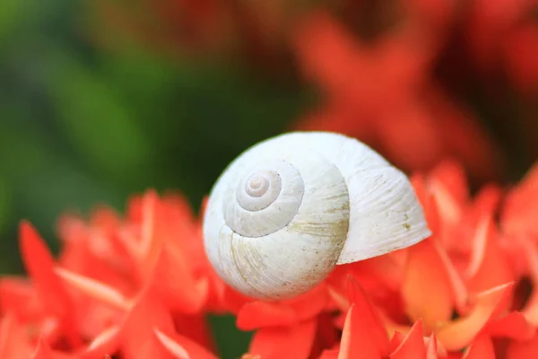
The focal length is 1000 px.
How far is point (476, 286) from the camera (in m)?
0.086
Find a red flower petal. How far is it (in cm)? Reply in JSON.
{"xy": [47, 280], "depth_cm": 9.1}
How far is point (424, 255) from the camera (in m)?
0.085
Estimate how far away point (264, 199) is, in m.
0.080
